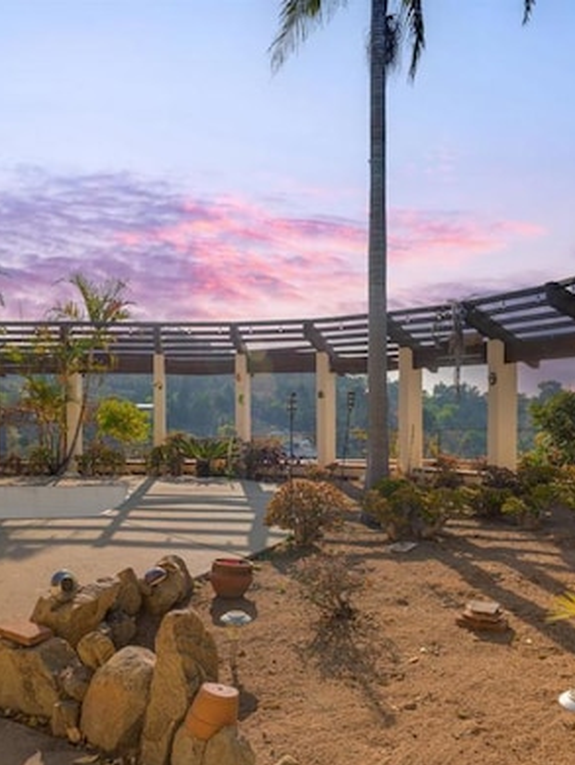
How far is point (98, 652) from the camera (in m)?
4.07
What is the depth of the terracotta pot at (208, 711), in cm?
313.3
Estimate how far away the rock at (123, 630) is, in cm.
498.6
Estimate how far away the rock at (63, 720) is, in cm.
364.3
